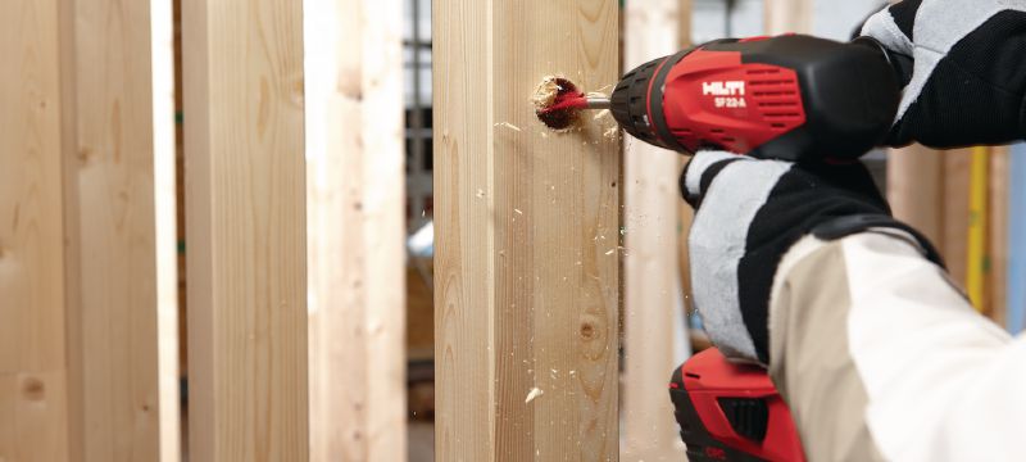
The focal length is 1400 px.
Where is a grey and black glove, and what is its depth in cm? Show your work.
Position in the image: (766, 234)
Edges: (694, 298), (861, 164)
Apparent span = √((861 − 694)² + (298 − 164)²) = 214 px
Real span ≈ 13.6 cm
Distance = focal length × real span / apparent span = 1400 × 13.6 / 214 = 89.0 cm
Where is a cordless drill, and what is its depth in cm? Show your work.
Position in the image: (759, 99)
Edges: (539, 112), (900, 94)
Apparent span = √((900 − 539)² + (112 − 94)²) = 361 px
Real span ≈ 24.4 cm
Distance = focal length × real span / apparent span = 1400 × 24.4 / 361 = 94.6 cm
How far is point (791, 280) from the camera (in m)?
0.829
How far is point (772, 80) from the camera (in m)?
0.937
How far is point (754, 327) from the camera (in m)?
0.867
